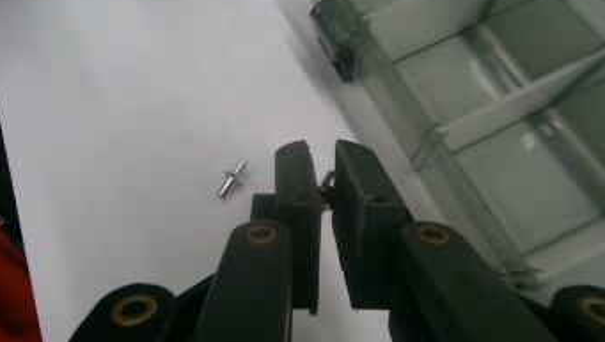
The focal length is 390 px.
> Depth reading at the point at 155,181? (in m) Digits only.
0.167
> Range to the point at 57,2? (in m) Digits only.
0.201
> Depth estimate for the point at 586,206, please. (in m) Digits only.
0.150
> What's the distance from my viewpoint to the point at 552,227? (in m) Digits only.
0.149
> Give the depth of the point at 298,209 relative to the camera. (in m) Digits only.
0.078
